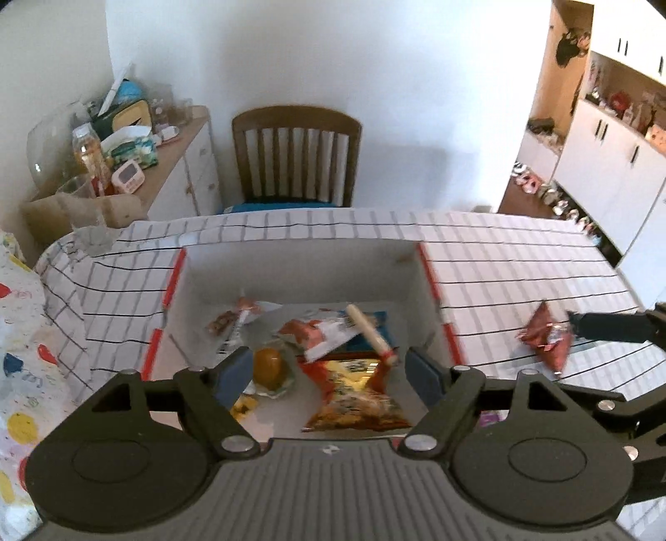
Estimate, in the real 3D scene, the distance from the wooden chair located at x=295, y=156 to the red snack packet located at x=545, y=337. -> 96.8 cm
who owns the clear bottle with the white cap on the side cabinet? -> The photo can't tell us who owns that bottle.
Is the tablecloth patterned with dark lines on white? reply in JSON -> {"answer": true}
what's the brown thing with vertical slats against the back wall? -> It's a wooden chair.
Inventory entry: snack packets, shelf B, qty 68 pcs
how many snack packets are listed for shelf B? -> 68 pcs
